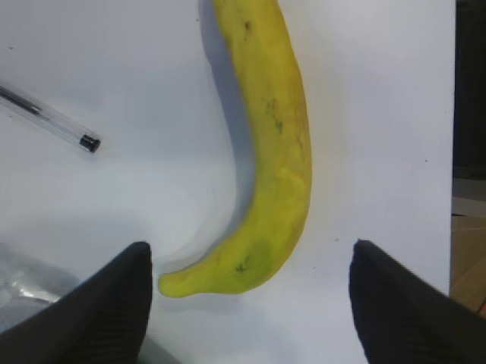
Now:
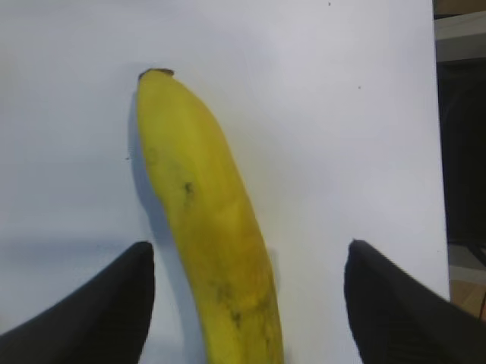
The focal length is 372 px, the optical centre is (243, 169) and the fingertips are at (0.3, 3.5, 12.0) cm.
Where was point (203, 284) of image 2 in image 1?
[255, 100]
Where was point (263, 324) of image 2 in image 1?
[298, 132]
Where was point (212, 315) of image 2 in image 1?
[261, 124]
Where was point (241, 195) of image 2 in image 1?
[286, 38]
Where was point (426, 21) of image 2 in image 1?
out of view
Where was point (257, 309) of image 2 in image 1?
[294, 119]
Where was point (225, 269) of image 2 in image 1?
[272, 89]
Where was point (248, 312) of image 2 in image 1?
[288, 121]
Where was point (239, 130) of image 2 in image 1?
out of view
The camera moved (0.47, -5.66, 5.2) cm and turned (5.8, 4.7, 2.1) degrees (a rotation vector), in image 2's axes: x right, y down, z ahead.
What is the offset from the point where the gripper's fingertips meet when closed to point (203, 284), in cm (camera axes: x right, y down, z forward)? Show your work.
In image 1: (255, 100)
Lens distortion: small
With the camera's turn undone = (255, 100) rotated by (-5.8, -4.7, -2.1) degrees = (223, 138)
Parallax in y = 138 - 284 = -146 px
Pixels from centre = 138 - 169 = -31 px
Depth = (focal length * move down - pixels from centre * move ahead) / parallax = (372 * (-5.66) - (-31) * 5.2) / (-146) = (-2105.52 - (-161.2)) / (-146) = -1944.32 / (-146) = 13.3 cm
Right of the camera = (x - centre x) * depth / focal length = (203 - 243) * 13.3 / 372 = -1.4 cm
Down from the camera = (y - centre y) * depth / focal length = (284 - 169) * 13.3 / 372 = 4.1 cm
From the fingertips = (right, down, depth) - fingertips = (-1.4, 4.1, 13.3) - (0.3, 3.5, 12.0) = (-1.7, 0.6, 1.3) cm
Between the fingers? maybe
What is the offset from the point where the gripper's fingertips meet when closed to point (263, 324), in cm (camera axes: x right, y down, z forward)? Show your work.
In image 1: (298, 132)
Lens distortion: small
With the camera's turn undone = (298, 132) rotated by (-5.8, -4.7, -2.1) degrees = (266, 169)
Parallax in y = 169 - 324 = -155 px
Pixels from centre = 169 - 169 = 0 px
Depth = (focal length * move down - pixels from centre * move ahead) / parallax = (372 * (-5.66) - 0 * 5.2) / (-155) = (-2105.52 - 0) / (-155) = -2105.52 / (-155) = 13.6 cm
Right of the camera = (x - centre x) * depth / focal length = (263 - 243) * 13.6 / 372 = 0.7 cm
Down from the camera = (y - centre y) * depth / focal length = (324 - 169) * 13.6 / 372 = 5.7 cm
From the fingertips = (right, down, depth) - fingertips = (0.7, 5.7, 13.6) - (0.3, 3.5, 12.0) = (0.4, 2.2, 1.6) cm
Between the fingers? no
